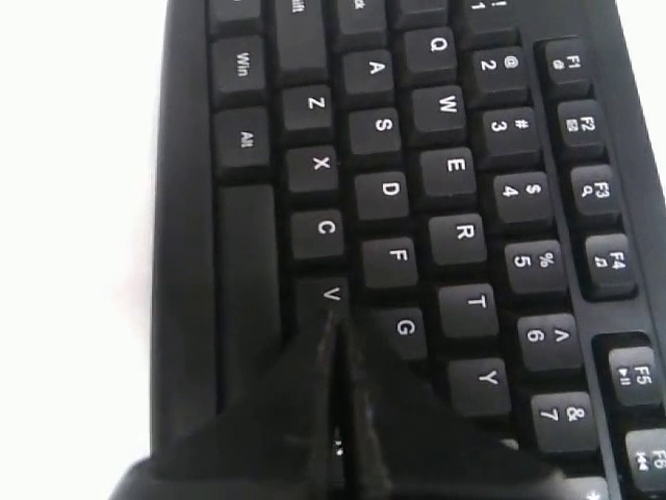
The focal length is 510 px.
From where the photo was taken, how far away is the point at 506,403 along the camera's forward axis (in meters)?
0.129

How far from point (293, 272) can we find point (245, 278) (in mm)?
14

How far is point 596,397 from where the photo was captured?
12.9cm

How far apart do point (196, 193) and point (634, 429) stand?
5.14 inches

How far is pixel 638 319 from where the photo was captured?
0.134 m

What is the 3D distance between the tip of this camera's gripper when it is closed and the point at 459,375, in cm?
3.3

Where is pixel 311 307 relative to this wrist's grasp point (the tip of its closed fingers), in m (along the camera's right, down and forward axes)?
(-0.007, -0.012, 0.018)

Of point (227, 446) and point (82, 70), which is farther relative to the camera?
point (82, 70)

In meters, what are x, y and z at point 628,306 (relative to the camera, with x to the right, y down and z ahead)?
(0.077, 0.020, 0.135)

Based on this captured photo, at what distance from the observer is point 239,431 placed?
2.59 inches

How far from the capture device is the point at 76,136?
17.2 cm

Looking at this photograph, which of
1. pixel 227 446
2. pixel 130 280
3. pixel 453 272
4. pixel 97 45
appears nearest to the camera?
pixel 227 446

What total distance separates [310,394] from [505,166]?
95 millimetres

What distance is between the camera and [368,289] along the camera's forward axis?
5.44 inches

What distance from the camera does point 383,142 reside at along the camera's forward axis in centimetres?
14.7

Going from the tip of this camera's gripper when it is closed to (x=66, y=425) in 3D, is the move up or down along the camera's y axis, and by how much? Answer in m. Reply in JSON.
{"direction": "down", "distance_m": 0.023}

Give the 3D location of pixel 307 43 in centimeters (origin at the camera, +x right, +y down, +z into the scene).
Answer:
(-0.8, -5.6, 15.6)

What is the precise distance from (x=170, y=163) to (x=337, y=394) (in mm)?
91

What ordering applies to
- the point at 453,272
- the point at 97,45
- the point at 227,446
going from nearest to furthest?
the point at 227,446 < the point at 453,272 < the point at 97,45

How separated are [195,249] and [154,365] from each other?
34 millimetres

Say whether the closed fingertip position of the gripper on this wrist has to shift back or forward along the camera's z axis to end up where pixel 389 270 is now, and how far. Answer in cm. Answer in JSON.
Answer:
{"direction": "forward", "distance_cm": 1.9}

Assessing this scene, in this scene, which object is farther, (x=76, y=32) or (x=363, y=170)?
(x=76, y=32)

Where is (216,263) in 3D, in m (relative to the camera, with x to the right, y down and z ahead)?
(-0.033, 0.010, 0.147)

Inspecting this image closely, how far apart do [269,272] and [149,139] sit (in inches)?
2.60

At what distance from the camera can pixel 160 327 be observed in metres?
0.145

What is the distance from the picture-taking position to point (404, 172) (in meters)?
0.146
